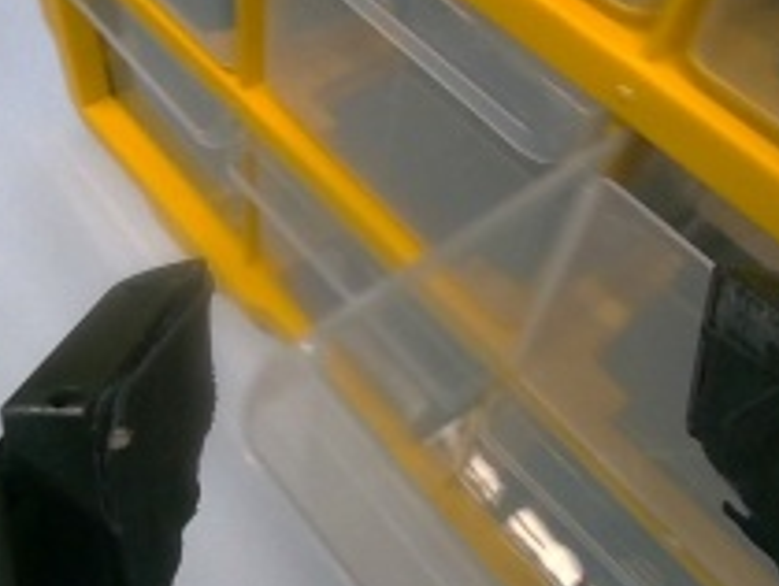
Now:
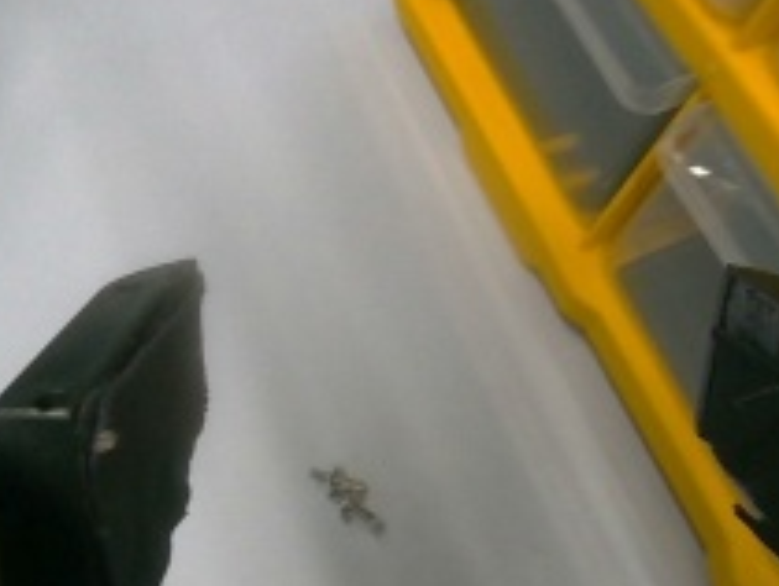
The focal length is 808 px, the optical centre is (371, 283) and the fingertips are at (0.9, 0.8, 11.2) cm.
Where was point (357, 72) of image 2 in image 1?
[63, 180]
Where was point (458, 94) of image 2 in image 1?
[138, 176]
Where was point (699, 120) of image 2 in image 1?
[247, 143]
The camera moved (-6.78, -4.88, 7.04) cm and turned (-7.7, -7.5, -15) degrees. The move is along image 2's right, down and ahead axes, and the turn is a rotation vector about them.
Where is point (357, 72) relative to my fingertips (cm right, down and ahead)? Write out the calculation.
Match in image 1: (63, 180)
Lens distortion: small
Corrected for the turn = (63, 180) rotated by (7.7, 7.5, 15) degrees = (221, 11)
Shift in x = 221 − 357 = -136 px
Pixels from centre = 221 − 371 = -150 px
Depth = (focal length × move right − pixels from centre × move ahead) ÷ shift = (808 × (-6.78) − (-150) × 7.04) ÷ (-136) = (-5478.24 − (-1056)) ÷ (-136) = -4422.24 ÷ (-136) = 32.5 cm
Right of the camera = (x − centre x) × depth ÷ focal length = (357 − 371) × 32.5 ÷ 808 = -0.6 cm
Down from the camera = (y − centre y) × depth ÷ focal length = (72 − 283) × 32.5 ÷ 808 = -8.5 cm
From the fingertips = (right, down, depth) − fingertips = (-0.6, -8.5, 32.5) − (0.9, 0.8, 11.2) = (-1.5, -9.3, 21.3) cm
Between the fingers? no
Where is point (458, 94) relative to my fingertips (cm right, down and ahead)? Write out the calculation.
Match in image 1: (138, 176)
Lens distortion: small
Corrected for the turn = (138, 176) rotated by (7.7, 7.5, 15) degrees = (292, 24)
Shift in x = 292 − 458 = -166 px
Pixels from centre = 292 − 371 = -79 px
Depth = (focal length × move right − pixels from centre × move ahead) ÷ shift = (808 × (-6.78) − (-79) × 7.04) ÷ (-166) = (-5478.24 − (-556.16)) ÷ (-166) = -4922.08 ÷ (-166) = 29.7 cm
Right of the camera = (x − centre x) × depth ÷ focal length = (458 − 371) × 29.7 ÷ 808 = 3.2 cm
Down from the camera = (y − centre y) × depth ÷ focal length = (94 − 283) × 29.7 ÷ 808 = -6.9 cm
From the fingertips = (right, down, depth) − fingertips = (3.2, -6.9, 29.7) − (0.9, 0.8, 11.2) = (2.3, -7.7, 18.5) cm
Between the fingers? no
